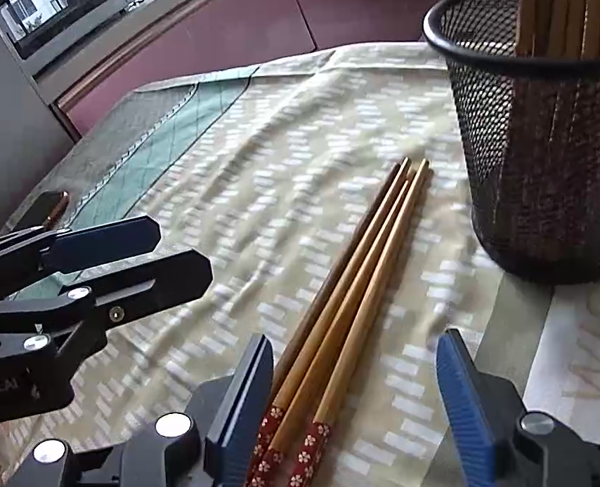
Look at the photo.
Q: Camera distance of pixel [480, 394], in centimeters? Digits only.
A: 8.6
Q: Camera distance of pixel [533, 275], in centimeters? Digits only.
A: 15.4
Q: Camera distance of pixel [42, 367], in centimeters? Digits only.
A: 9.2
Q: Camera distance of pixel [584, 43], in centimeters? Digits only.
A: 11.8
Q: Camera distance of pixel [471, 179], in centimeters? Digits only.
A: 16.2
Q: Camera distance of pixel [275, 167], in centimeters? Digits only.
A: 28.0
